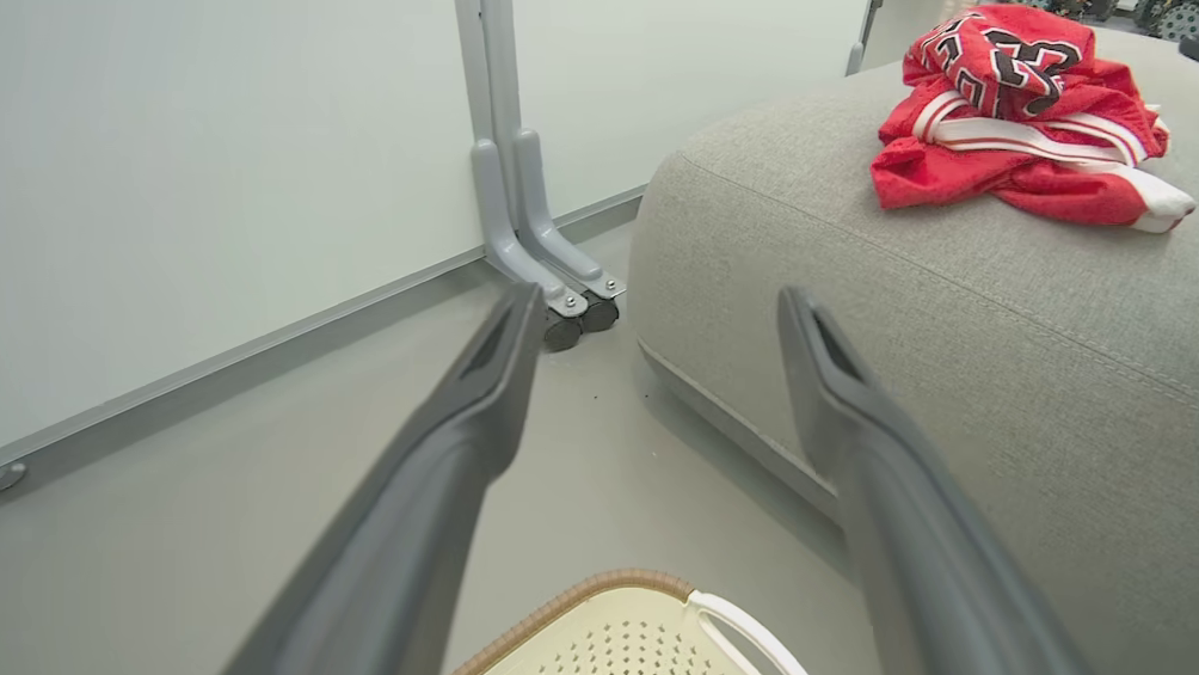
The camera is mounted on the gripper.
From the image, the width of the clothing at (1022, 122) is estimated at 0.20m.
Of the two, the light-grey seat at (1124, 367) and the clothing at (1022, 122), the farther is the clothing.
